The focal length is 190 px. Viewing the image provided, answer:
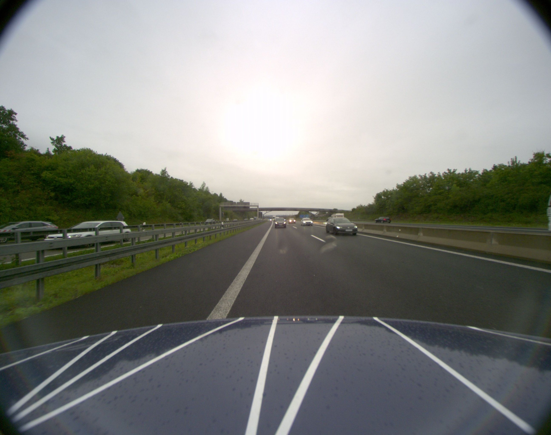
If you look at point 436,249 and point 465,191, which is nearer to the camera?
point 436,249

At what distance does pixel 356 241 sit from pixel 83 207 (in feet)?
125

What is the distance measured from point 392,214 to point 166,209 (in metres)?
58.5

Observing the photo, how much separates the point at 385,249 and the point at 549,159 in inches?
1418

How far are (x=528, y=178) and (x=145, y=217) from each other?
63.2 m

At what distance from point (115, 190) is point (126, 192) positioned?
2.38 meters

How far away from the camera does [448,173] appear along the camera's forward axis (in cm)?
3866

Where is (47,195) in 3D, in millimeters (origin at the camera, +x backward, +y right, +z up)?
(-27318, -32391, 3360)

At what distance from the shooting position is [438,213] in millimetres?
38165

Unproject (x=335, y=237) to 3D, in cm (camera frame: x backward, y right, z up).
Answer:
(-1500, 457, -139)

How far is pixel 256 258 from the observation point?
26.4ft

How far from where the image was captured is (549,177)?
25488 millimetres

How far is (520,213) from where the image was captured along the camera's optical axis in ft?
83.2

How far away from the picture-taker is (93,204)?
30.6 meters

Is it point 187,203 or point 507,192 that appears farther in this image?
point 187,203

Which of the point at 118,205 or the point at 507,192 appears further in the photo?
the point at 118,205

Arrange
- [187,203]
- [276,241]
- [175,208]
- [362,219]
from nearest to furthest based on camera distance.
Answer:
[276,241]
[175,208]
[187,203]
[362,219]

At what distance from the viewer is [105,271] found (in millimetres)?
6519

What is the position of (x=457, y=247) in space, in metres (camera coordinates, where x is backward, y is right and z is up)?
(-8.28, 7.75, -1.21)

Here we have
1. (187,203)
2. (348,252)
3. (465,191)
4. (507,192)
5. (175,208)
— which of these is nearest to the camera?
(348,252)

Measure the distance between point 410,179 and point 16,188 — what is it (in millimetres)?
70888

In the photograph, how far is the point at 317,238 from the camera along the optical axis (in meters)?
14.6

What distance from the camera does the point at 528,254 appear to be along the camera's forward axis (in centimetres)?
605
